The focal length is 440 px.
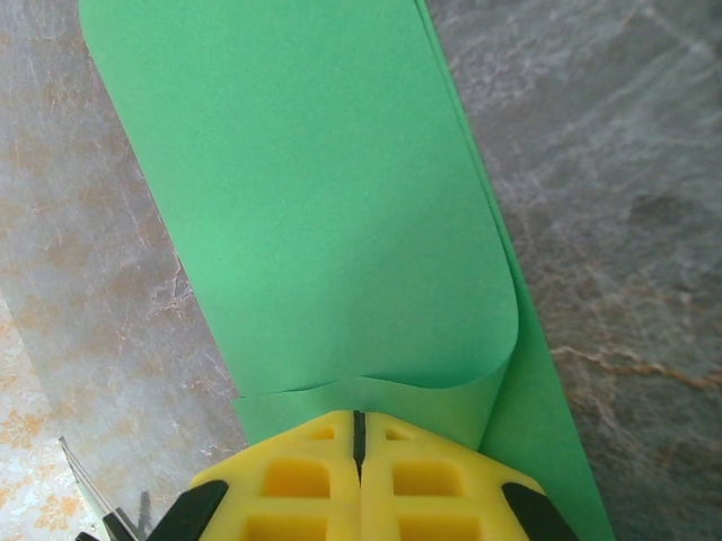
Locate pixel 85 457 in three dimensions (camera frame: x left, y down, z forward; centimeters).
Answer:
(31.1, 21.1, 48.4)

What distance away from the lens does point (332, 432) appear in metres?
0.08

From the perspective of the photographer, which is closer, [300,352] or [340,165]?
[340,165]

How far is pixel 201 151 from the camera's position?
10.7 centimetres

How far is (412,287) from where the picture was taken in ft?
0.25

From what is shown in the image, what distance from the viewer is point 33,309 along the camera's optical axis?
38.3 cm

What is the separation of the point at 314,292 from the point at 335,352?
0.045 feet

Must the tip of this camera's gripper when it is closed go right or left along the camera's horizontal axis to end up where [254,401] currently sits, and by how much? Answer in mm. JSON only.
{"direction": "left", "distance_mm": 33}

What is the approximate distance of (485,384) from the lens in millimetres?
70

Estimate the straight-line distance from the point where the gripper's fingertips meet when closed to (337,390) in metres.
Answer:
0.01

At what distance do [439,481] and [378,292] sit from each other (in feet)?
0.11

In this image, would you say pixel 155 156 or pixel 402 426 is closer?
pixel 402 426

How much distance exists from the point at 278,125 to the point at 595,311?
6.4cm

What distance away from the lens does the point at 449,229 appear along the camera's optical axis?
0.07 m

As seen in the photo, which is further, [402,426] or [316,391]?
[316,391]

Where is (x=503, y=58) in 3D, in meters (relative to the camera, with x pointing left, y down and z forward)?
(-0.016, -0.024, 0.051)

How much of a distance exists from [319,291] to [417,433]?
0.03 m

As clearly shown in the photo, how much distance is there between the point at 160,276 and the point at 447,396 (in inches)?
4.41

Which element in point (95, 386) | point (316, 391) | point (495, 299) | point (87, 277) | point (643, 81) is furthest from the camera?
point (95, 386)

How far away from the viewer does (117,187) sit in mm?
149

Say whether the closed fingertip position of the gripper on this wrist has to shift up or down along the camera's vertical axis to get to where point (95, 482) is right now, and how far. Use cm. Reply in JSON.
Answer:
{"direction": "down", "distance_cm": 20.8}

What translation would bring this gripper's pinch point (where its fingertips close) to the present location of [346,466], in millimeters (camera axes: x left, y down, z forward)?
(3, -5, -26)

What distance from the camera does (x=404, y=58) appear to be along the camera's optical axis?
0.06 m

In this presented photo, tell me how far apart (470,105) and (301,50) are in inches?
1.33

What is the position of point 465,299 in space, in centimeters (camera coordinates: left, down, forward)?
(-1.5, 0.5, 6.8)

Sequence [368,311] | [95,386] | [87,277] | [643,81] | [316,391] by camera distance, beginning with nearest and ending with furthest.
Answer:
[643,81] < [368,311] < [316,391] < [87,277] < [95,386]

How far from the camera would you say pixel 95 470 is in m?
0.46
